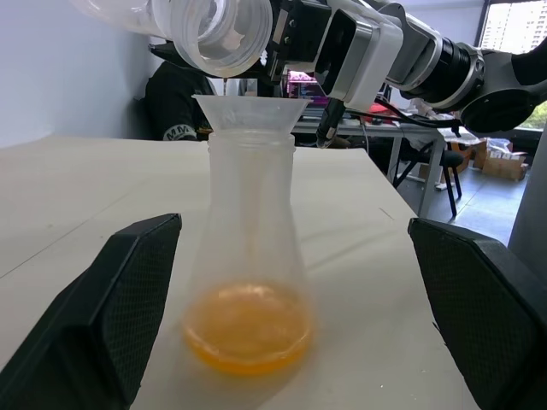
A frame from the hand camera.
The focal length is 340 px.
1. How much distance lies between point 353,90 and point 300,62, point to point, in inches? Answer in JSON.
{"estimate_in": 1.5}
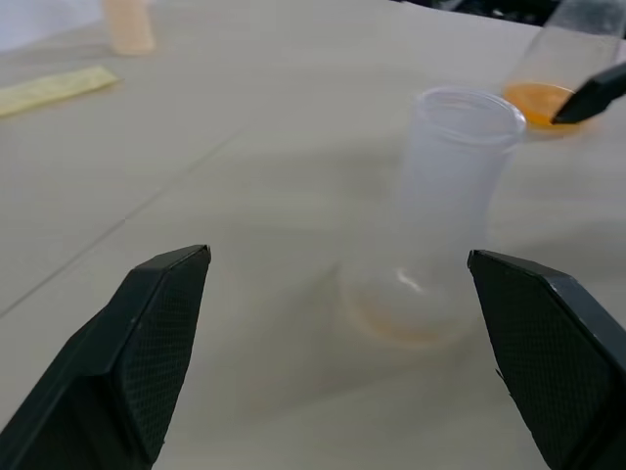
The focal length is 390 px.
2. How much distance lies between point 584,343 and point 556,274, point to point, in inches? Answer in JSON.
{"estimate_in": 0.6}
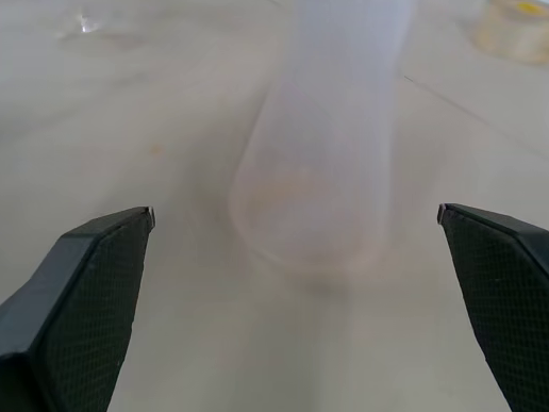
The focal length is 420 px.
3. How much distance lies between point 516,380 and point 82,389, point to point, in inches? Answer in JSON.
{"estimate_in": 2.8}
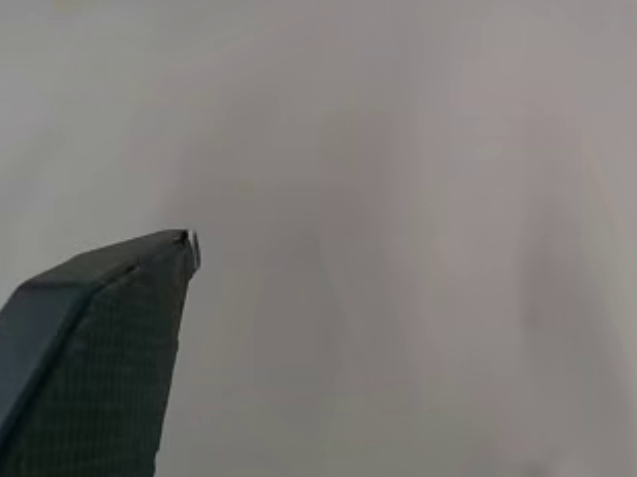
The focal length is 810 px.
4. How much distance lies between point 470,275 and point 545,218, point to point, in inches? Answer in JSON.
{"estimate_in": 1.1}
